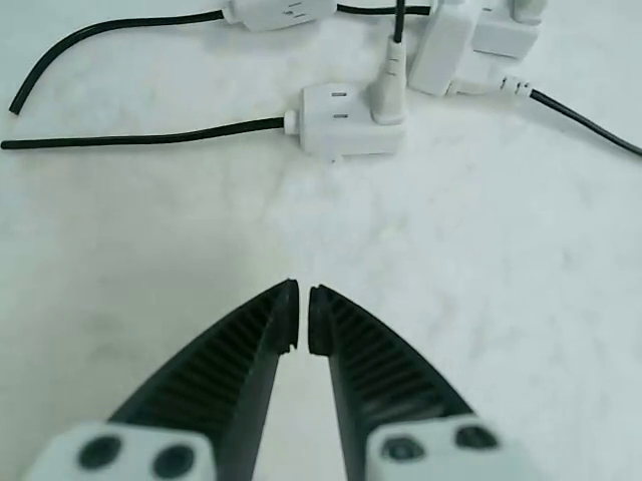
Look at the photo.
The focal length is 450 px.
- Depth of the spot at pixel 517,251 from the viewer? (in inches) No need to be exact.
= 8
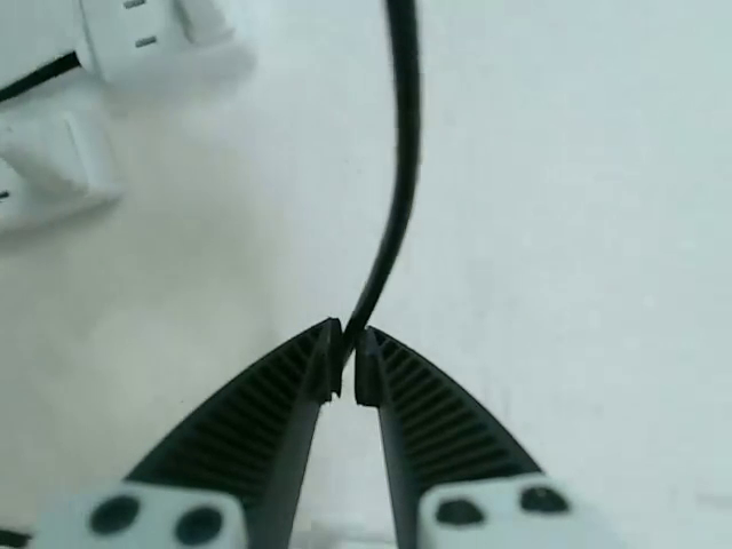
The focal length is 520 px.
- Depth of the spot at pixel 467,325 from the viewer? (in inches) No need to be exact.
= 7
